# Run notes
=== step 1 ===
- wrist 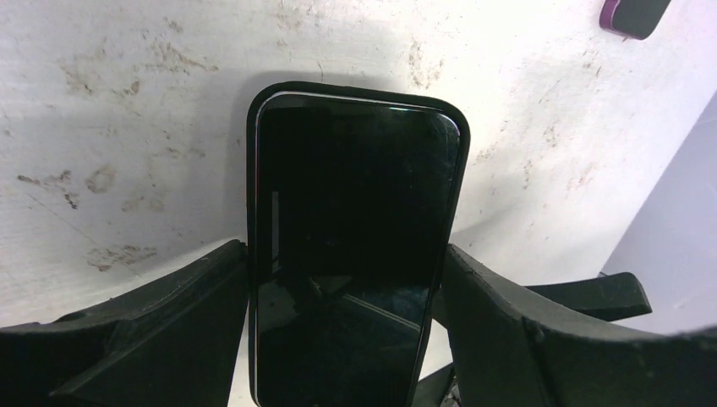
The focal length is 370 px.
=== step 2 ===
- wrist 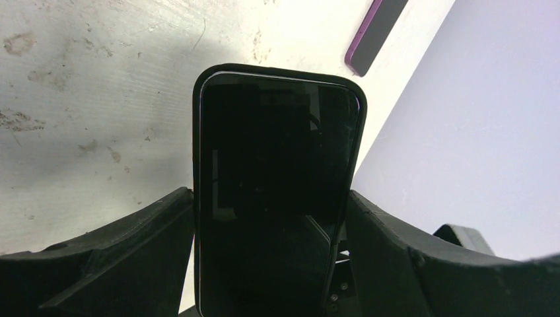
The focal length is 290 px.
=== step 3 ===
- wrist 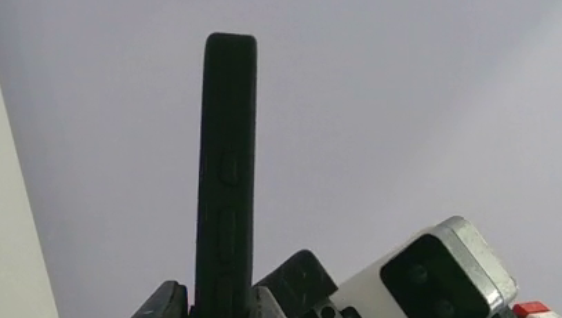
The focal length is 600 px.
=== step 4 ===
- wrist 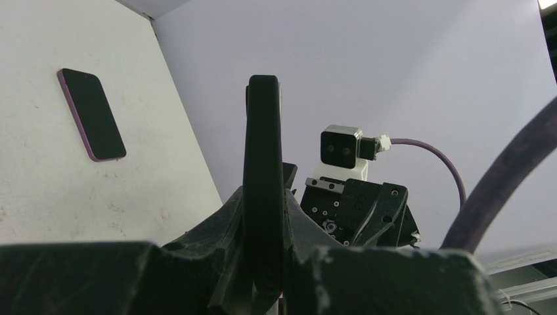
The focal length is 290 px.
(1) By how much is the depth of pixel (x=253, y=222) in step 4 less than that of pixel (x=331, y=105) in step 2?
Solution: 1.6 in
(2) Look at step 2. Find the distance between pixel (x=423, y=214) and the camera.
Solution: 25.8 in
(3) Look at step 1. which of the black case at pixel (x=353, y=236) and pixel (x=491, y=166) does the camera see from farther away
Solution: pixel (x=491, y=166)
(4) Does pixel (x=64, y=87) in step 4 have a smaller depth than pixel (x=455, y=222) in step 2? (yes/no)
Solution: yes
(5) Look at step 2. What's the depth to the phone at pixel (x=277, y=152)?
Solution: 5.0 in
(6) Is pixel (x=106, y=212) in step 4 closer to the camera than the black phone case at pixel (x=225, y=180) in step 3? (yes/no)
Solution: no
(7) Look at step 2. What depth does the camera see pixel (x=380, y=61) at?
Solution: 16.5 in
